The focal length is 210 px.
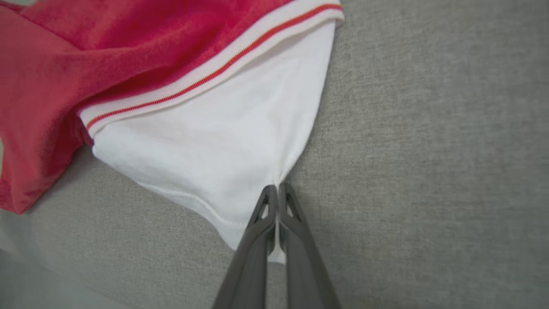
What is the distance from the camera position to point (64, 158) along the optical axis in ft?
0.512

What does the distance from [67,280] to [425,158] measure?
0.917 ft

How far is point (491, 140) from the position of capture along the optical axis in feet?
0.234

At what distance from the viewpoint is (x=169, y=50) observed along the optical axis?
10.8 cm

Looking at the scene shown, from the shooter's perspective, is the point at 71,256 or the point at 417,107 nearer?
the point at 417,107

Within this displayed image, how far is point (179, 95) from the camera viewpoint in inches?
4.60

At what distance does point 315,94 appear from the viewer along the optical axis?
9.4 centimetres

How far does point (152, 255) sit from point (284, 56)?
144 millimetres

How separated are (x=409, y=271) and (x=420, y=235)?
0.046 ft

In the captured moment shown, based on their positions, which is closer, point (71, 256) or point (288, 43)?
point (288, 43)

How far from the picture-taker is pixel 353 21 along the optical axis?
97 mm

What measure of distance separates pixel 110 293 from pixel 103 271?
18 mm

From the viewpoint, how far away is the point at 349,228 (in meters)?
0.088

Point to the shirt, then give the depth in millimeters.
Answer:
(64, 64), 102 millimeters

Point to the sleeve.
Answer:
[223,159]

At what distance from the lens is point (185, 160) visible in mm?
106

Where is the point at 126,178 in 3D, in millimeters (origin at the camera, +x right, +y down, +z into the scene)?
(-110, 5, 157)

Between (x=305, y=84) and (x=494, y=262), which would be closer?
(x=494, y=262)

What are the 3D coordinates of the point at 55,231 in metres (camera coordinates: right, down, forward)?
(-0.209, 0.057, 0.194)
